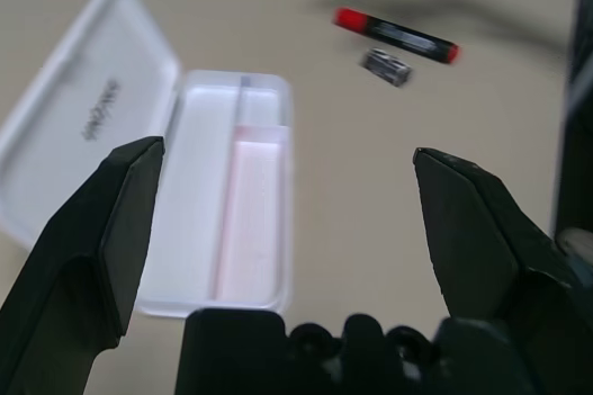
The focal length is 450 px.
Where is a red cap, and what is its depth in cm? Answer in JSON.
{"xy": [347, 18], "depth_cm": 44.5}
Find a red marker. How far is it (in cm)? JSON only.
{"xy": [412, 41], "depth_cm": 42.0}
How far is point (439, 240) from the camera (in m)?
0.10
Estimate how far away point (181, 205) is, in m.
0.28
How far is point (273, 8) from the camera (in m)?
0.47
